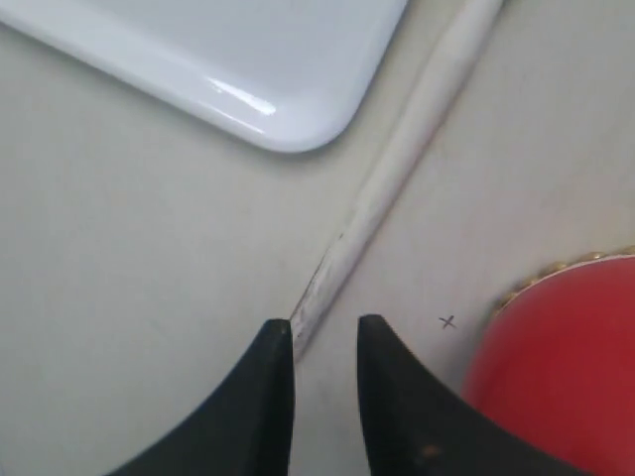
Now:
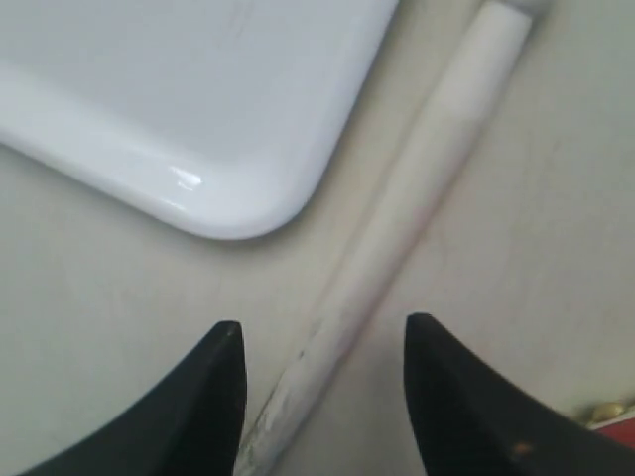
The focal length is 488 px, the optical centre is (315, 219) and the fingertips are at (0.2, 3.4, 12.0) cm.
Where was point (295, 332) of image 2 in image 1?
[337, 220]
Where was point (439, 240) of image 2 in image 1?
[440, 150]
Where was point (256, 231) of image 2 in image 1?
[312, 145]
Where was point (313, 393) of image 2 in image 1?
[348, 264]
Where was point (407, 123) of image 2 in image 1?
[420, 63]
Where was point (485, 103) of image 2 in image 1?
[475, 47]
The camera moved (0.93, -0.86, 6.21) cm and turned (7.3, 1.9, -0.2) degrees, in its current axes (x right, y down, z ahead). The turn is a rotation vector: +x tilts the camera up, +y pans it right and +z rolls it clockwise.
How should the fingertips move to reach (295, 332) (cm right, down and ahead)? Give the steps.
In image 1: (337, 220)
Lens distortion: small
Without the rotation = (337, 220) rotated by (-7.3, -1.9, 0.2) degrees = (321, 283)
Parallax in y = 283 − 332 = -49 px
Pixels from centre = 283 − 219 = 64 px
Depth = (focal length × move down − pixels from centre × move ahead) ÷ parallax = (488 × (-0.86) − 64 × 6.21) ÷ (-49) = (-419.68 − 397.44) ÷ (-49) = -817.12 ÷ (-49) = 16.7 cm
Right of the camera = (x − centre x) × depth ÷ focal length = (295 − 315) × 16.7 ÷ 488 = -0.7 cm
Down from the camera = (y − centre y) × depth ÷ focal length = (332 − 219) × 16.7 ÷ 488 = 3.9 cm
Offset = (right, down, depth) − fingertips = (-0.7, 3.9, 16.7) − (0.2, 3.4, 12.0) = (-0.9, 0.5, 4.7) cm
Between the fingers? no
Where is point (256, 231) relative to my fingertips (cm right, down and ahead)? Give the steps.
In image 1: (312, 145)
Lens distortion: small
Without the rotation = (312, 145) rotated by (-7.3, -1.9, 0.2) degrees = (296, 208)
Parallax in x = 296 − 256 = 40 px
Pixels from centre = 296 − 315 = -19 px
Depth = (focal length × move right − pixels from centre × move ahead) ÷ parallax = (488 × 0.93 − (-19) × 6.21) ÷ 40 = (453.84 − (-117.99)) ÷ 40 = 571.83 ÷ 40 = 14.3 cm
Right of the camera = (x − centre x) × depth ÷ focal length = (256 − 315) × 14.3 ÷ 488 = -1.7 cm
Down from the camera = (y − centre y) × depth ÷ focal length = (231 − 219) × 14.3 ÷ 488 = 0.4 cm
Offset = (right, down, depth) − fingertips = (-1.7, 0.4, 14.3) − (0.2, 3.4, 12.0) = (-1.9, -3.0, 2.3) cm
Between the fingers? no
